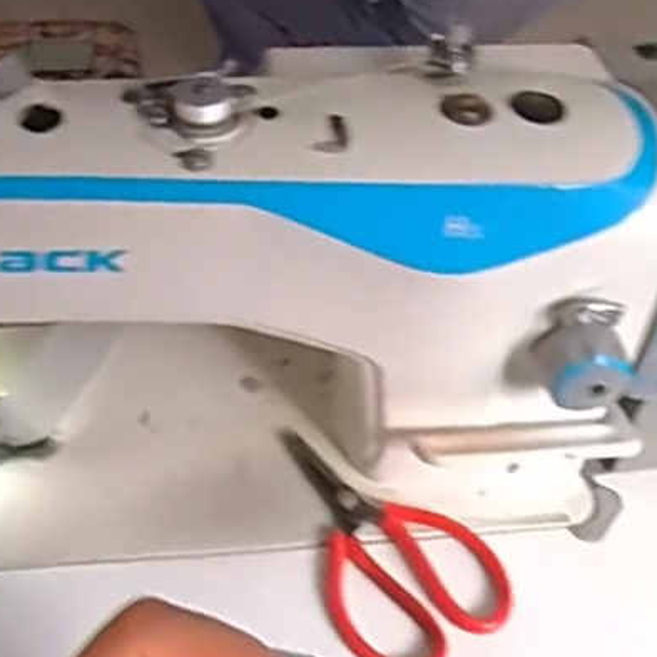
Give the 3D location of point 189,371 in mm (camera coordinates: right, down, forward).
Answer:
(-87, 26, 619)

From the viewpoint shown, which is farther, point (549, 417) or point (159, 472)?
point (159, 472)

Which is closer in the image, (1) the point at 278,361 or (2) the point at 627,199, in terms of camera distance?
(2) the point at 627,199

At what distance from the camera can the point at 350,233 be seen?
43.1 centimetres

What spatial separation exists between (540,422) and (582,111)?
0.168 metres

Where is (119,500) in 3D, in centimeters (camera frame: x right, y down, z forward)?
(-12.0, 9.8, 57.4)

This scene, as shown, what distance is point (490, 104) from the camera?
455 mm

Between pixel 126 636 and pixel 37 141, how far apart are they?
255mm

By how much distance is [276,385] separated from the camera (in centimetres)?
63.7

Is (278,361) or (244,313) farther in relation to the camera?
(278,361)

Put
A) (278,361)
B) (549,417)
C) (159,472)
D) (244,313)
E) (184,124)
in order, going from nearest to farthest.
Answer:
(184,124) < (244,313) < (549,417) < (159,472) < (278,361)

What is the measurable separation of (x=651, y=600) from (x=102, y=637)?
0.403 m

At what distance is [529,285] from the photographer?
1.566 feet

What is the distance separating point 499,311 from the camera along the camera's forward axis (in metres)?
0.487

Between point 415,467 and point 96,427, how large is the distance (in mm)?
190

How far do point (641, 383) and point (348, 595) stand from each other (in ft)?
0.623

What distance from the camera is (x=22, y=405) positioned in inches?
22.73

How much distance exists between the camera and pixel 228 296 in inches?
18.46

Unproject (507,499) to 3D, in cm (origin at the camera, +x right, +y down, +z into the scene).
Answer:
(10.4, 9.8, 59.2)

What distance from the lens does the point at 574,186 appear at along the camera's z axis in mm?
429

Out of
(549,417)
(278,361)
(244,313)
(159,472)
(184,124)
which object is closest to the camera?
(184,124)

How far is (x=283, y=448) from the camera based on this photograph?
59.3cm

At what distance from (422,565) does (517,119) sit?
0.248m
